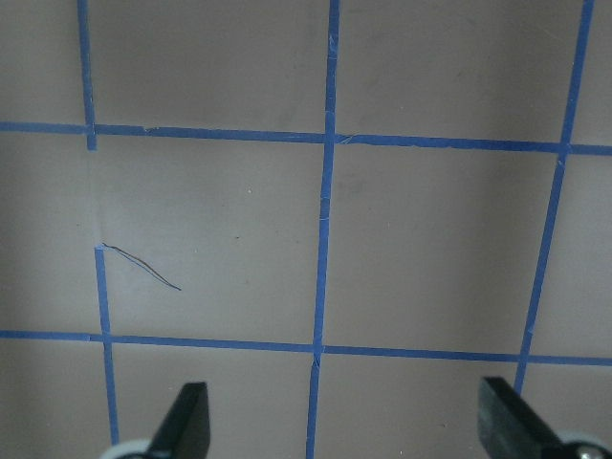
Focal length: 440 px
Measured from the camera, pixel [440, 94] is 441mm away.
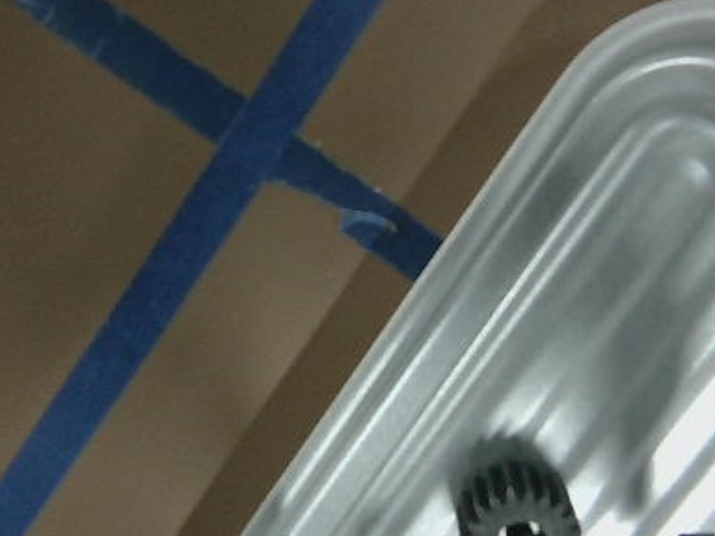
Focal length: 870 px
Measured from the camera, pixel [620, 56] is 141mm away.
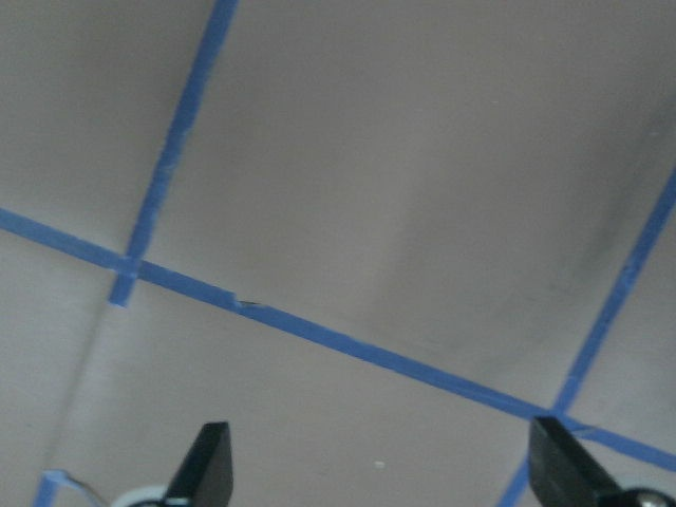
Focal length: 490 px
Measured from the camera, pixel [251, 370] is 262mm away.
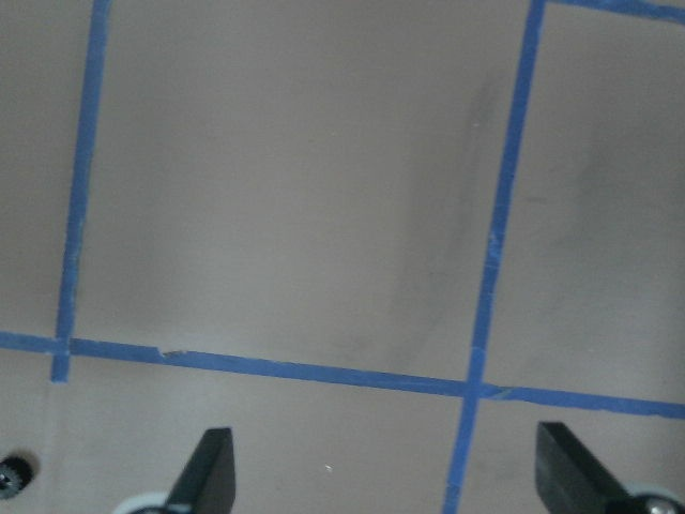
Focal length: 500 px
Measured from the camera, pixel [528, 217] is 301mm away.
